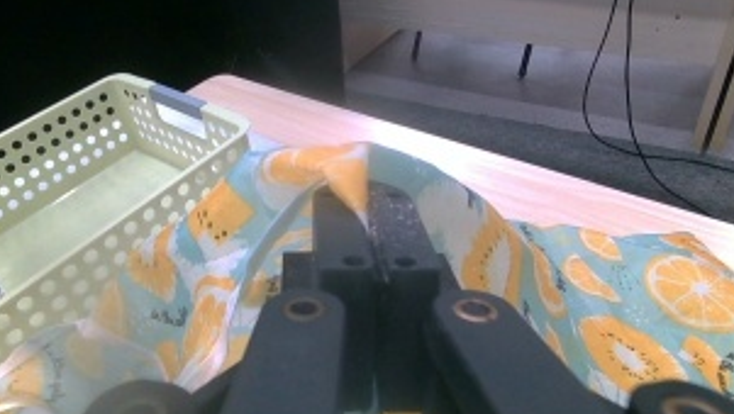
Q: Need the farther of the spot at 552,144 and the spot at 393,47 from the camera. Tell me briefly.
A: Looks like the spot at 393,47.
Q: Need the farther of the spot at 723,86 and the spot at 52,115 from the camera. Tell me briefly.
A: Looks like the spot at 723,86.
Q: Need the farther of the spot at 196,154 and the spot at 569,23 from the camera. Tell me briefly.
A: Looks like the spot at 569,23.
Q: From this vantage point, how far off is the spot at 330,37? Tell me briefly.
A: Estimated at 1.42 meters.
